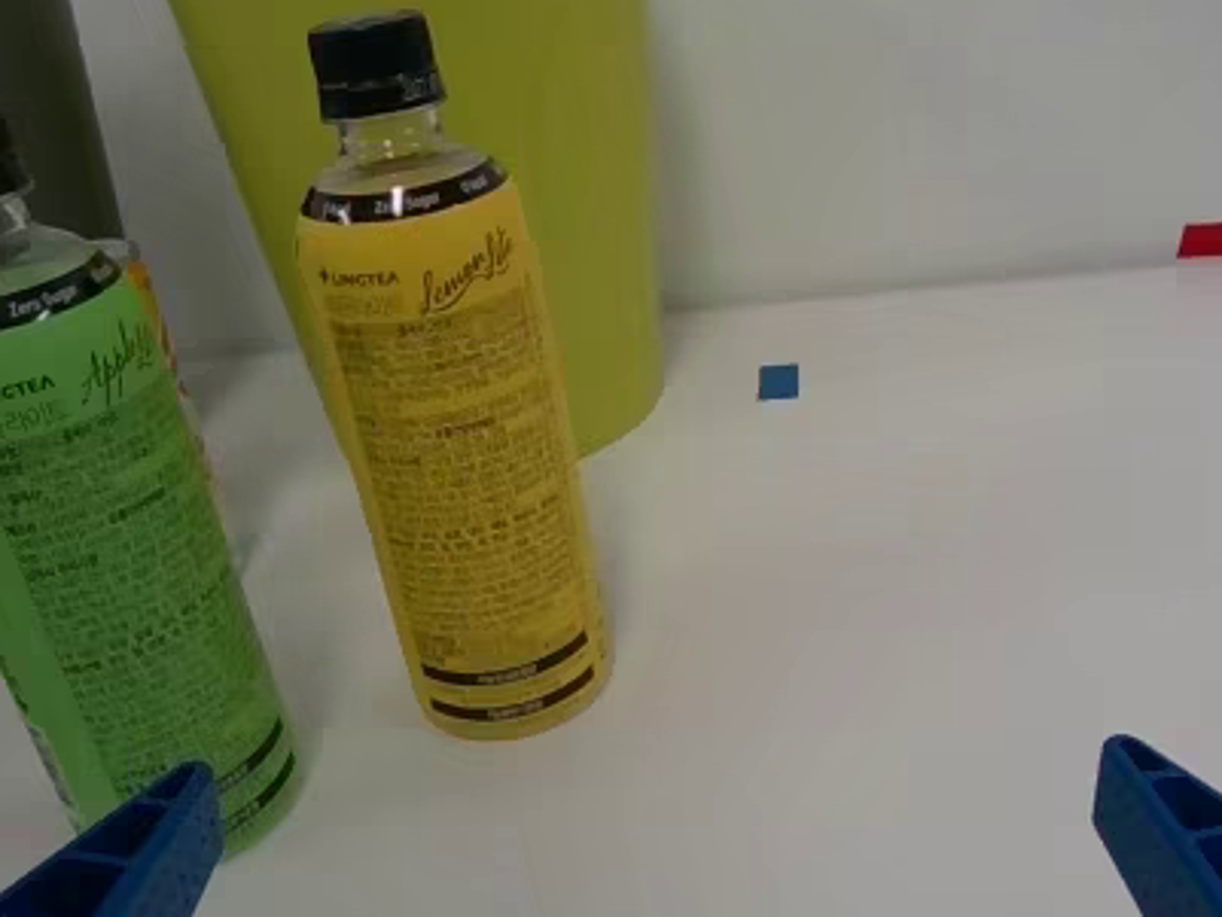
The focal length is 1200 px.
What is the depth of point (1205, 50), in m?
0.59
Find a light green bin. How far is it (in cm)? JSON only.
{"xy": [547, 102], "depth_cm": 44.7}
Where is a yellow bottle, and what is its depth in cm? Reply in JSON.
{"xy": [452, 437], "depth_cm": 31.4}
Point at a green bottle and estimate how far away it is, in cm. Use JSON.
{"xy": [99, 531], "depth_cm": 28.1}
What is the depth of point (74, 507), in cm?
27.6
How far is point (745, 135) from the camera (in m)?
0.62
